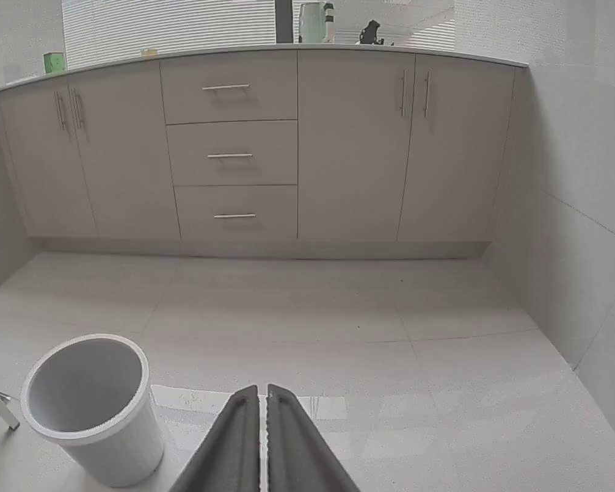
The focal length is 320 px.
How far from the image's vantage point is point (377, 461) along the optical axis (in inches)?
23.19

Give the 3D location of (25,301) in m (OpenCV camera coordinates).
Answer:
(-1.050, 0.235, 0.899)

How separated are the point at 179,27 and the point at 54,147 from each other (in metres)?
0.842

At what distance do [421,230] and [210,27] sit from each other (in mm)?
1325

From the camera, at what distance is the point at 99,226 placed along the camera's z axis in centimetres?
111.3

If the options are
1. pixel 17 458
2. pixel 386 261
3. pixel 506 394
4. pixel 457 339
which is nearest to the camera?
pixel 17 458

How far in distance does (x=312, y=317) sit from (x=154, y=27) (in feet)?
5.002

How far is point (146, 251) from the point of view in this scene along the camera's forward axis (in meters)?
1.236

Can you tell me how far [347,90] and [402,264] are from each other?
711 mm

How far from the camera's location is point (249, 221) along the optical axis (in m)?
1.131

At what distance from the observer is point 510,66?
879 mm

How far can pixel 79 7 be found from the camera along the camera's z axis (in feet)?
3.634

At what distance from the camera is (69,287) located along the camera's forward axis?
1.013 m

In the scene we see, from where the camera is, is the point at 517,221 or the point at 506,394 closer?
the point at 506,394

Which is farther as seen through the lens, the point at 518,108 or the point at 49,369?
the point at 518,108

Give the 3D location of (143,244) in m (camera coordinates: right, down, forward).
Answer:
(-0.689, 0.001, 1.216)

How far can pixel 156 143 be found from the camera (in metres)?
0.970

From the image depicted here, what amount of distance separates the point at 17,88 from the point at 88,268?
0.805 metres

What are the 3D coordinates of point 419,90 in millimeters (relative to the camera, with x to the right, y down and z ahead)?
(368, -483, 922)

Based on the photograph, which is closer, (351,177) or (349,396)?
(349,396)

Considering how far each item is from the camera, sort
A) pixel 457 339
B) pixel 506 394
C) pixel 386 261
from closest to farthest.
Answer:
pixel 506 394, pixel 457 339, pixel 386 261

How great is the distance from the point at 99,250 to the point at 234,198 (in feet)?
2.360

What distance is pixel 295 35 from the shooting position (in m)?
1.183
